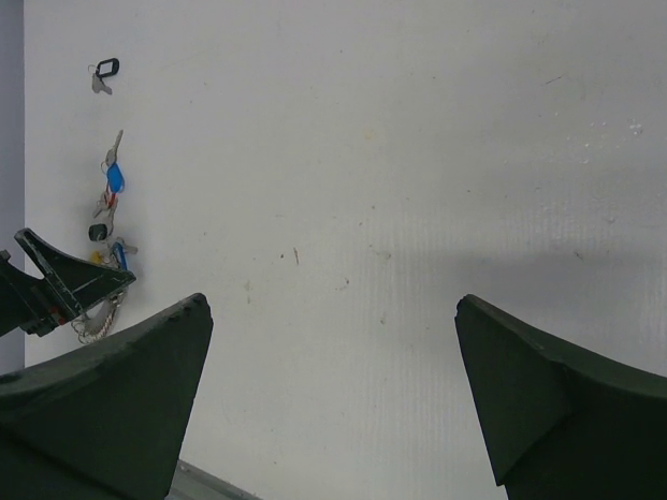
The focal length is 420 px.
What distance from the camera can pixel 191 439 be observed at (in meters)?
0.457

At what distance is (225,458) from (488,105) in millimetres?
405

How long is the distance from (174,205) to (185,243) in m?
0.047

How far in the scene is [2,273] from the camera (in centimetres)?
40.6

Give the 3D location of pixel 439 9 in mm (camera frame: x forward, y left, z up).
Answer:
(291, -75, 169)

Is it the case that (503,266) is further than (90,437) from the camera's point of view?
Yes

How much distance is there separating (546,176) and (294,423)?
0.931ft

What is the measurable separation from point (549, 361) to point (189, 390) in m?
0.100

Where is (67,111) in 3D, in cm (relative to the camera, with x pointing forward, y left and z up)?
(62.1, 39.7, 20.7)

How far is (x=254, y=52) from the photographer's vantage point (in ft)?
1.299

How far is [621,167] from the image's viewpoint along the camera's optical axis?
231mm

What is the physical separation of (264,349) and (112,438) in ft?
1.022

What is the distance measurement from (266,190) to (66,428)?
1.078ft

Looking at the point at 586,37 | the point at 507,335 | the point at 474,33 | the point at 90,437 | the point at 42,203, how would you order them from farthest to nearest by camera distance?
the point at 42,203 > the point at 474,33 > the point at 586,37 > the point at 507,335 > the point at 90,437

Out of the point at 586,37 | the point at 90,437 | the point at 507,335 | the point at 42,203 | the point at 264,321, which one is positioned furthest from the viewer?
the point at 42,203

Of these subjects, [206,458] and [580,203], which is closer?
[580,203]

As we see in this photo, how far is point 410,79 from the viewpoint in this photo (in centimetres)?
30.4

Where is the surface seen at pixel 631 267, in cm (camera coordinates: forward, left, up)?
(22.9, -16.6, -1.0)

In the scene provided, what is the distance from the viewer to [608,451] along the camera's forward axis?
0.066m

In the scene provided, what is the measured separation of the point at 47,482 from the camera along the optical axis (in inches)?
2.71

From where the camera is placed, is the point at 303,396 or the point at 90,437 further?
the point at 303,396

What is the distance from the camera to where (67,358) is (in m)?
0.088

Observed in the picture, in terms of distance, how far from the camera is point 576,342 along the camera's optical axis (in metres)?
0.244
